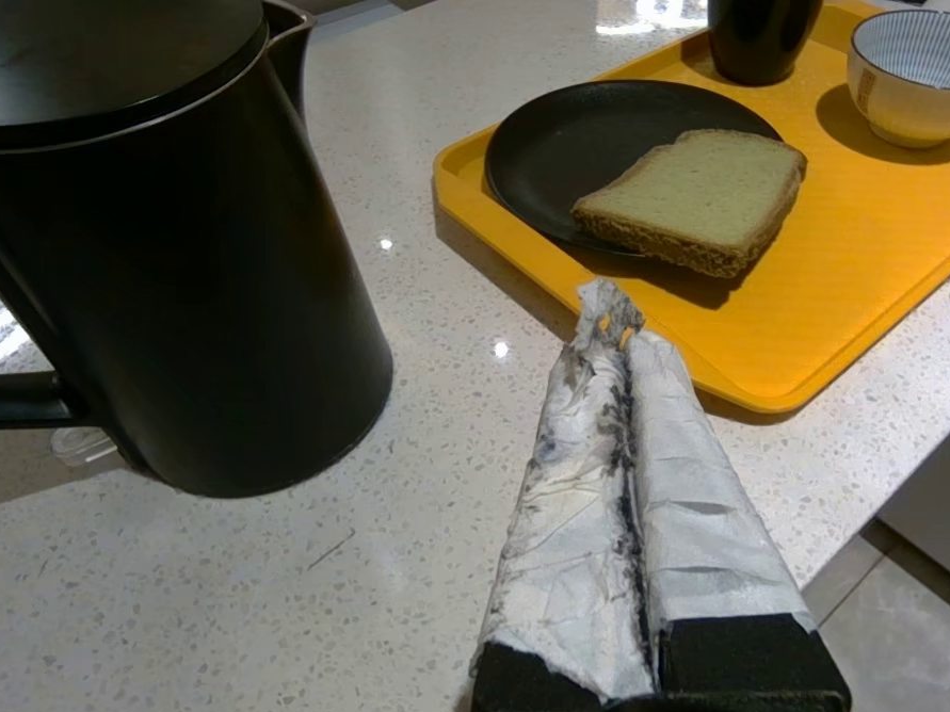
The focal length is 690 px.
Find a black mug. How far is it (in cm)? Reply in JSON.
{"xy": [747, 38], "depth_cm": 52.1}
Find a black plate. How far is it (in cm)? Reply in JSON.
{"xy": [581, 131], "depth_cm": 49.8}
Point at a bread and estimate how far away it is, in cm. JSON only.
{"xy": [695, 206], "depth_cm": 39.7}
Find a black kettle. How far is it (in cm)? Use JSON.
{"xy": [89, 120], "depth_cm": 19.2}
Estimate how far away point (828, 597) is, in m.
1.134
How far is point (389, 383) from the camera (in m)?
0.362
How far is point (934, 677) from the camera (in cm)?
106.1
